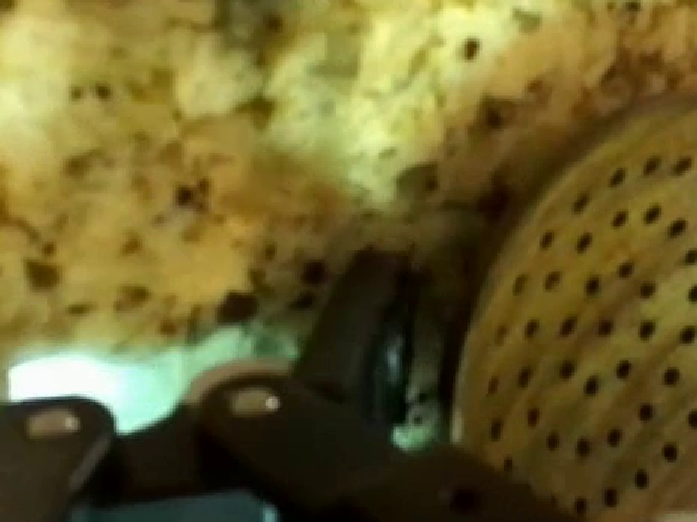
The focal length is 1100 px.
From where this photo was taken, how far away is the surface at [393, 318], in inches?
about 5 in
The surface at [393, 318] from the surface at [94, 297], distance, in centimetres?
about 4 cm
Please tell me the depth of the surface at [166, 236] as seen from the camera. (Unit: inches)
about 5 in
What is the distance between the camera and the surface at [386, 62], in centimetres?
about 14 cm
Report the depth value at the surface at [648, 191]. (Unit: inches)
about 6 in
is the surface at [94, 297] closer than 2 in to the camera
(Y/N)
N
